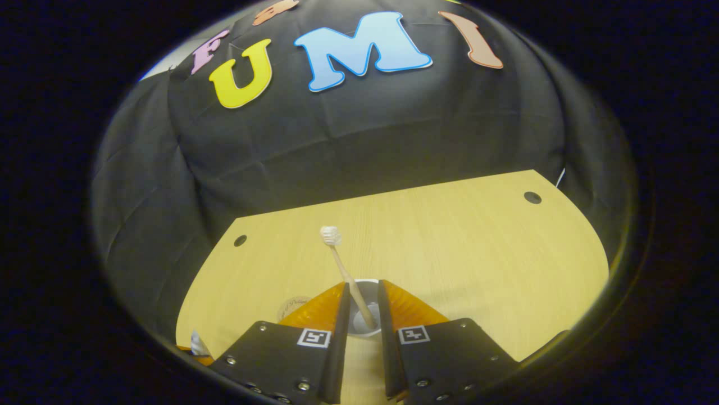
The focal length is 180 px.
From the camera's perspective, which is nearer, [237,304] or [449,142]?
[237,304]

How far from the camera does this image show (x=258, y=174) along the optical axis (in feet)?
1.920

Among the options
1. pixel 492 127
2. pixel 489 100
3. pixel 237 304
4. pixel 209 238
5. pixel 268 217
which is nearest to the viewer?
pixel 237 304

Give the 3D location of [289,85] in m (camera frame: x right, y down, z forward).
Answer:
(-0.213, -0.413, 0.392)

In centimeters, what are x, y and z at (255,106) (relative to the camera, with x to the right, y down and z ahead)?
(-34.6, -38.0, 43.6)

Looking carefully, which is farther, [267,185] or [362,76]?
[267,185]

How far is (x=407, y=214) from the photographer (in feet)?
1.364

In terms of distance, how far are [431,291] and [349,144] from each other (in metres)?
0.450

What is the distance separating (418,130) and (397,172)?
155 millimetres

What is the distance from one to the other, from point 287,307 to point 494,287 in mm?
355

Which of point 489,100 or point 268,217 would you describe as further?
point 268,217

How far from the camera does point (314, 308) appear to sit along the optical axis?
0.097 meters

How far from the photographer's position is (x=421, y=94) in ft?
1.198

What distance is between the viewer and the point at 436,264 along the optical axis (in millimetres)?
281

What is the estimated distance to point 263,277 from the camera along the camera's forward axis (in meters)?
0.335

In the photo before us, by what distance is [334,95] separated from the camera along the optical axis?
0.403m

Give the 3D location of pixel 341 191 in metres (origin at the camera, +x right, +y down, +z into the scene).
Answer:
(-0.059, -0.057, 0.578)

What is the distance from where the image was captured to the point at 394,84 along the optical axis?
360 millimetres

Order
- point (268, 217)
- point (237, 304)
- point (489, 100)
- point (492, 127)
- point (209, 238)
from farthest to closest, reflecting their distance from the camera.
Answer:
point (209, 238) → point (268, 217) → point (492, 127) → point (489, 100) → point (237, 304)

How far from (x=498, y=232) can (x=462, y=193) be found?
0.172 m

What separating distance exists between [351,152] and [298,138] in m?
0.174

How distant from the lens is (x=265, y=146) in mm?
522

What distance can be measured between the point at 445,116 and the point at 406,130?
12.2 centimetres
